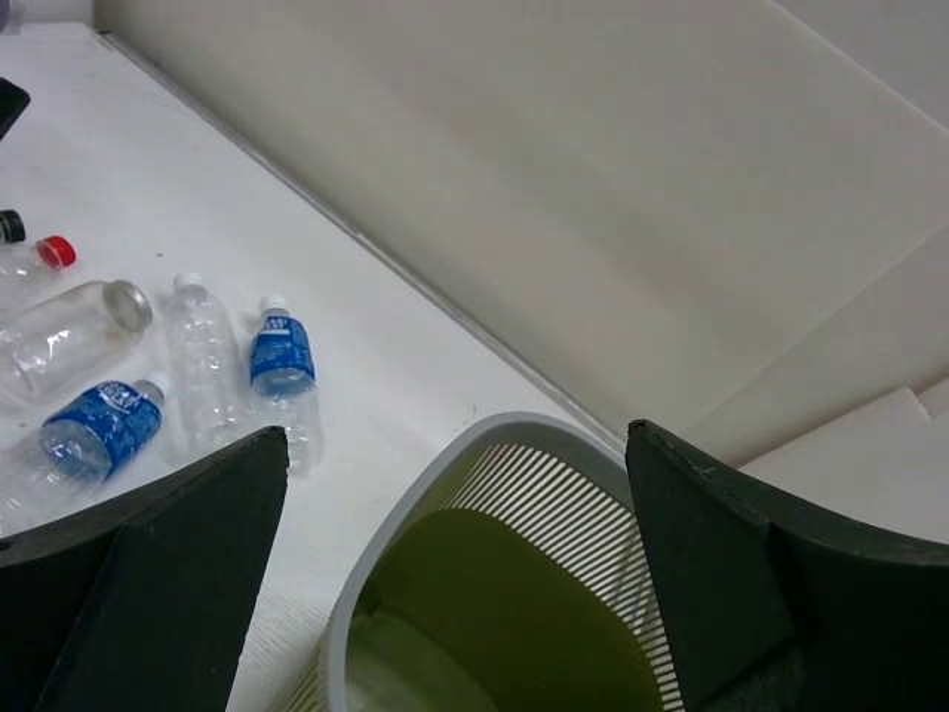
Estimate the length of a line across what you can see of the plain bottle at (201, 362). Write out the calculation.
True span ≈ 6.7 cm
Endpoints: (172, 368), (237, 356)
Span in the image = sqrt((237 - 172)^2 + (368 - 356)^2) = 66 px
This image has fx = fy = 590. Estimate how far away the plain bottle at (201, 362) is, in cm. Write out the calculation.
Distance = focal length * true span / span in the image = 590 * 6.7 / 66 = 59.9 cm
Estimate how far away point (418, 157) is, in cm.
82.9
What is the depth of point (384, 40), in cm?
76.8
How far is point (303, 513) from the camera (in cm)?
57.4
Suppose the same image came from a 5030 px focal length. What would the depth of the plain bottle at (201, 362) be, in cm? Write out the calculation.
Distance = focal length * true span / span in the image = 5030 * 6.7 / 66 = 510.6 cm
